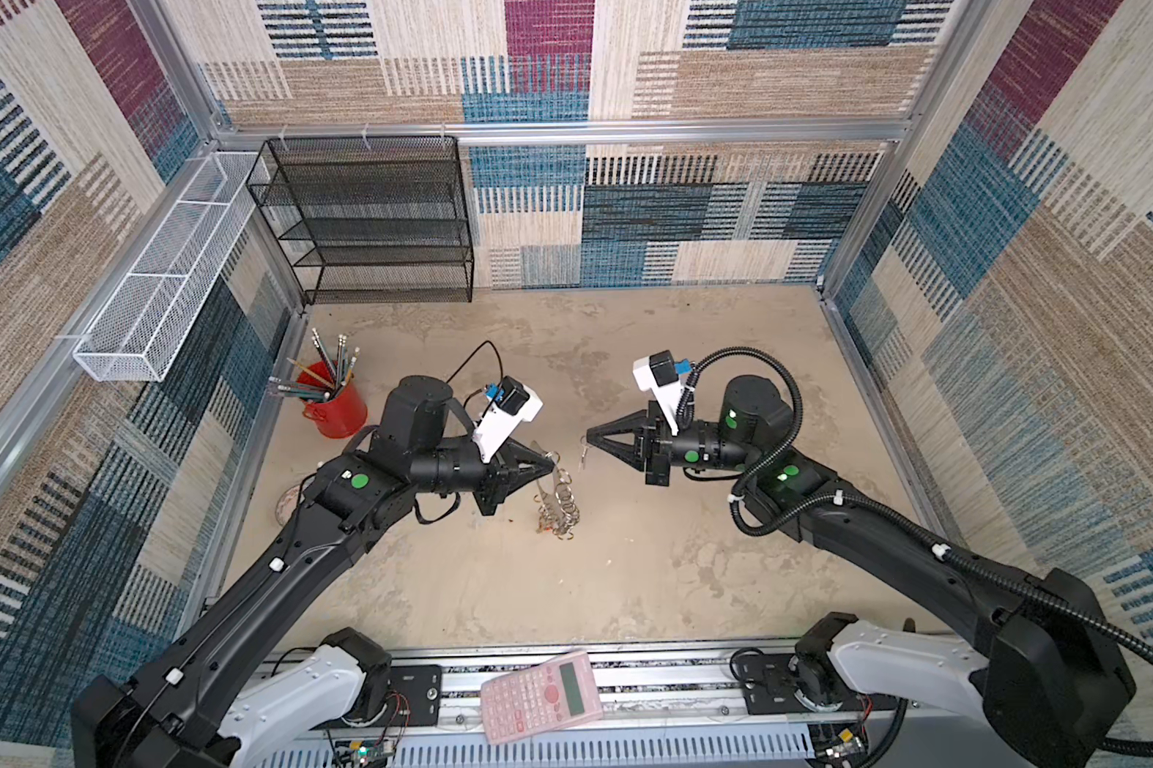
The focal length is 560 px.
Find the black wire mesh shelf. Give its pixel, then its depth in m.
(386, 219), 1.115 m
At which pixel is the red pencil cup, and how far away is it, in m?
(335, 403), 0.919 m
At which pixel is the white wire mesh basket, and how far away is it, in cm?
(132, 334), 71.3 cm
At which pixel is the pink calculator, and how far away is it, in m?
(560, 693), 0.739 m
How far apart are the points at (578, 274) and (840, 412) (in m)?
0.59
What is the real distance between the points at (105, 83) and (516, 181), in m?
0.62
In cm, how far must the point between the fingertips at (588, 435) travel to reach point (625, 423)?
5.2
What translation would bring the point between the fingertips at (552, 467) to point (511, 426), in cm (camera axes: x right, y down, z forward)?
-4.7, -6.1, -7.2
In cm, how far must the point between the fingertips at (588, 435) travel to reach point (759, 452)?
20.2
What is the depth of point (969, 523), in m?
0.88
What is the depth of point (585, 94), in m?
0.93
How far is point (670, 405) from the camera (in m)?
0.65
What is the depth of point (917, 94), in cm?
92.5
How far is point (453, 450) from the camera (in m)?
0.61
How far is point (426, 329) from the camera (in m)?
1.18
